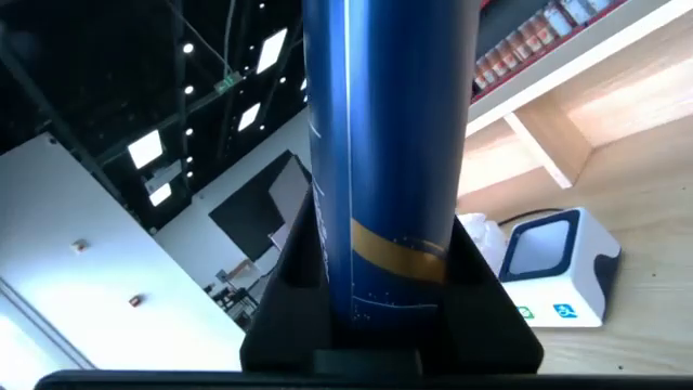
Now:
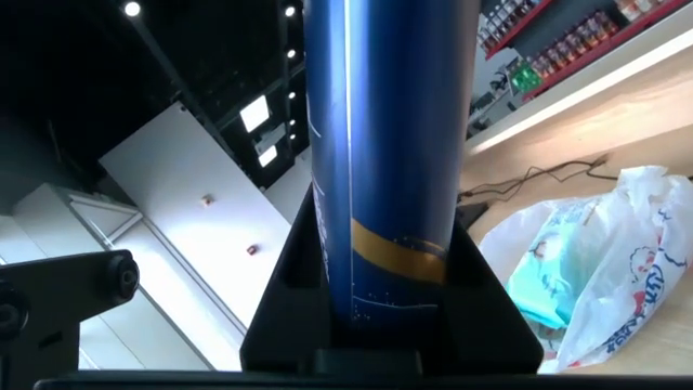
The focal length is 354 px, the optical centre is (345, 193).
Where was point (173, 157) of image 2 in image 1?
[36, 196]
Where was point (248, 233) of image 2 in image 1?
[132, 281]
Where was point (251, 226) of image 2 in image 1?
[136, 274]
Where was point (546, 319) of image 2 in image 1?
hidden
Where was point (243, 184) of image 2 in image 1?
[127, 227]
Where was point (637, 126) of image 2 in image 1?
[477, 178]
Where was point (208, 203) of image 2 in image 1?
[81, 249]
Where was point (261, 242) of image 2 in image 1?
[147, 291]
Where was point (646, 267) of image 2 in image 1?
hidden
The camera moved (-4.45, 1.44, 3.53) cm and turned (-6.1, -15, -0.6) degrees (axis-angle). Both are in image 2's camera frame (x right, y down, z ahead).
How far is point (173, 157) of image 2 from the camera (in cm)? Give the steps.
Match in image 1: (36, 196)
Lens distortion: small
Corrected for the turn = (36, 196) rotated by (6.1, 15, 0.6) degrees = (171, 158)
Disparity in x = 171 - 173 = -2 px, too small to triangulate
Estimated depth ≈ 299.4 cm
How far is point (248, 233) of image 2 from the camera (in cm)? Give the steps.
Match in image 1: (132, 281)
Lens distortion: small
Corrected for the turn = (132, 281) rotated by (6.1, 15, 0.6) degrees = (245, 233)
Disparity in x = 245 - 248 = -3 px, too small to triangulate
Estimated depth ≈ 293.3 cm
